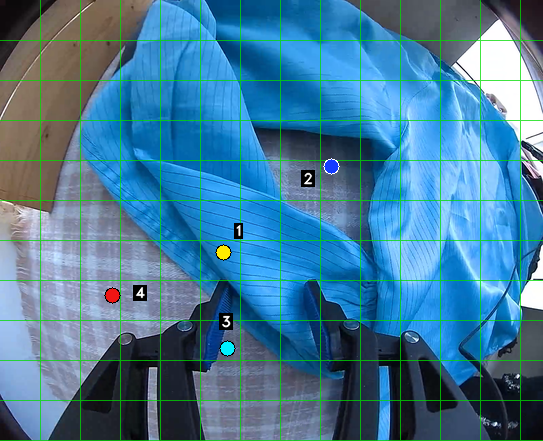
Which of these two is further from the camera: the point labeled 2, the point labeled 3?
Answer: The point labeled 2 is further away.
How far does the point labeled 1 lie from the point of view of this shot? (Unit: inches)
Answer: Depth: 4.8 inches.
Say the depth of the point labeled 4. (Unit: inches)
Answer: The point labeled 4 sits about 5.2 inches away.
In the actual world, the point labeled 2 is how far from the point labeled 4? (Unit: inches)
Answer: I'd say 8.7 inches.
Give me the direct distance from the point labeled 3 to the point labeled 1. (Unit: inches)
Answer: I'd say 3.5 inches.
